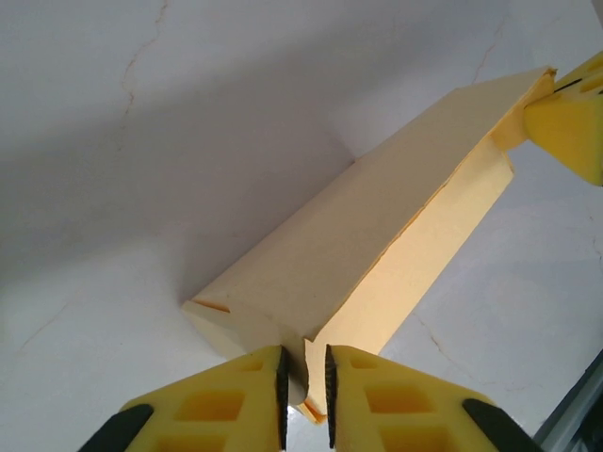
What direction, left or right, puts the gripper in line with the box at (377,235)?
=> right
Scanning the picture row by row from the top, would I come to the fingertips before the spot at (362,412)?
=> yes
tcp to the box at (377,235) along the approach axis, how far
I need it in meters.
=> approximately 0.025 m
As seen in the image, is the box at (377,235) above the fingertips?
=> yes
